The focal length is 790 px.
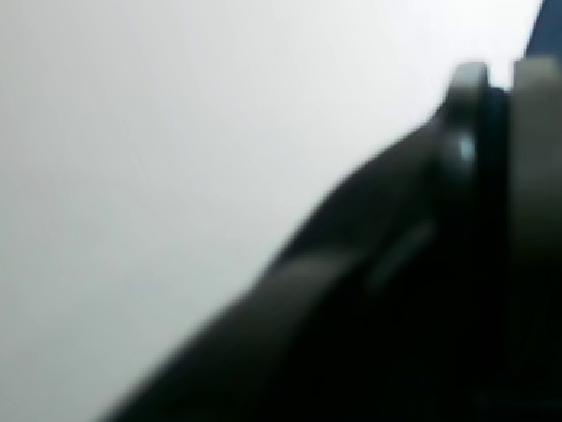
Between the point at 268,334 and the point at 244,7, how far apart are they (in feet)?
0.38

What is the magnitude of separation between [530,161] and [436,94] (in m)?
0.07

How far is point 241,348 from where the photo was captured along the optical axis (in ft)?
0.24

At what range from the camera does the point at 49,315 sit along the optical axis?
16.8 cm

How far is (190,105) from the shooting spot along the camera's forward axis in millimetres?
172

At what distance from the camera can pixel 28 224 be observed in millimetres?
172

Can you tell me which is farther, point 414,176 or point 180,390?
point 414,176

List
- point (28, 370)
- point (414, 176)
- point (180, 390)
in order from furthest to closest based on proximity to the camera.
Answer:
point (28, 370) > point (414, 176) > point (180, 390)

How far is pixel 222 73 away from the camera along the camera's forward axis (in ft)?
0.57

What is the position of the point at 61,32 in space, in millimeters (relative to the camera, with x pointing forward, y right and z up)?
(181, -43, 37)

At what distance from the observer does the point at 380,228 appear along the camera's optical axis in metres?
0.09

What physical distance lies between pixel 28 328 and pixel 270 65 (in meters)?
0.07

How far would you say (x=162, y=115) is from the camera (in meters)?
0.17

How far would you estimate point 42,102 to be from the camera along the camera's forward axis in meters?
0.18

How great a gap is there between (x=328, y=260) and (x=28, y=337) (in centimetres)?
9.9

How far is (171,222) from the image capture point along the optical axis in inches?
6.59

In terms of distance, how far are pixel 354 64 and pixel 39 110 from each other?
2.48 inches

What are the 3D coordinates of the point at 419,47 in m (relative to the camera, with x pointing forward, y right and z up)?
(0.167, 0.029, 0.035)

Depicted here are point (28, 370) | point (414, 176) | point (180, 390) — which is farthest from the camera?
point (28, 370)

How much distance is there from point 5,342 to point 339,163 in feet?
0.23

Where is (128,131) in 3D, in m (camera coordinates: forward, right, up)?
(0.173, -0.029, 0.016)

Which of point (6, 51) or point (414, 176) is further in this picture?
point (6, 51)
